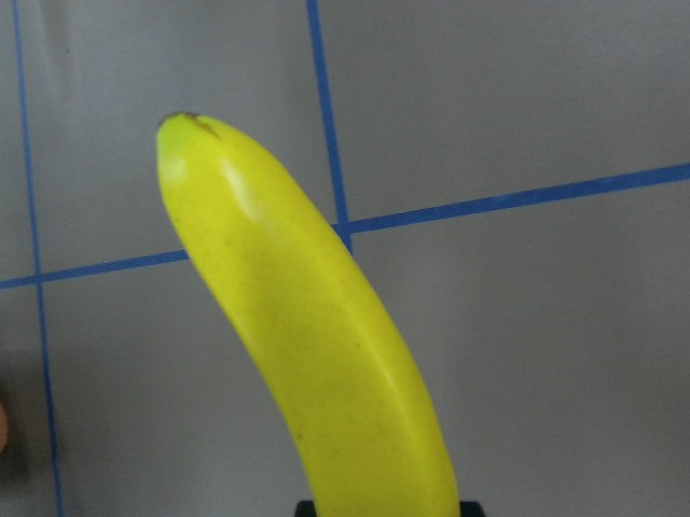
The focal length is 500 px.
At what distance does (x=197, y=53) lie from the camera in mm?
494

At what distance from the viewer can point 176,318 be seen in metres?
0.508

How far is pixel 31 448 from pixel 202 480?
11.58 inches

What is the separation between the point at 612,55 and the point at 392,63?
0.155m

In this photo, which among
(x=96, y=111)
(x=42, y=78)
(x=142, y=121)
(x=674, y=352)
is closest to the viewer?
(x=674, y=352)

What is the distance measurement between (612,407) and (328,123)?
29.8cm

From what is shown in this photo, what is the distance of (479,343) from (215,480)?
0.299m

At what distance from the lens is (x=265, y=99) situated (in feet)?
1.488

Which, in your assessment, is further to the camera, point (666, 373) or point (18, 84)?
point (18, 84)

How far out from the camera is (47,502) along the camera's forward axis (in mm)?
615

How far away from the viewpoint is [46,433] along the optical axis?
24.17 inches

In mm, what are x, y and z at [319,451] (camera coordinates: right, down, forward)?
(-6, 47, 120)

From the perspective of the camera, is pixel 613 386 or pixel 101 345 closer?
pixel 613 386

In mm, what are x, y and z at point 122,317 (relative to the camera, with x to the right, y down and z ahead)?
(-245, 66, 547)

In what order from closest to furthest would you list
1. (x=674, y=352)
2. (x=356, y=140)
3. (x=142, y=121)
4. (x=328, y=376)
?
(x=328, y=376) < (x=674, y=352) < (x=356, y=140) < (x=142, y=121)

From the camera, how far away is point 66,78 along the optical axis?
1.967ft

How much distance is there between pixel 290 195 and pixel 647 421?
0.298m

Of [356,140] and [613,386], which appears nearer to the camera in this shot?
[613,386]

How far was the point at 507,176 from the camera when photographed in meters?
0.351

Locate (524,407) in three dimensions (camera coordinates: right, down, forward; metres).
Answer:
(0.124, 0.105, 0.345)

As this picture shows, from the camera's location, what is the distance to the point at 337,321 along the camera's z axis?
0.117 metres

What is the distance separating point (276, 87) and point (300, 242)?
0.363m

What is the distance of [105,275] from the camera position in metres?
0.558
